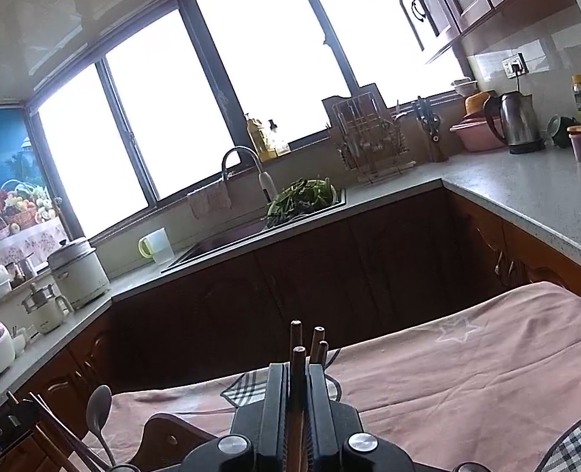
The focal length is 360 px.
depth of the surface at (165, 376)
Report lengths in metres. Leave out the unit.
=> 1.49
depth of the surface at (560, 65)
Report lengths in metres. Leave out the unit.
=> 0.85
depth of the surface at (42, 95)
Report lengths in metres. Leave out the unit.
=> 1.96
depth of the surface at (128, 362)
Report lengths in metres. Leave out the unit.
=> 1.38
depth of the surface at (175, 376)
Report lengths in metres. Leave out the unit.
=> 1.48
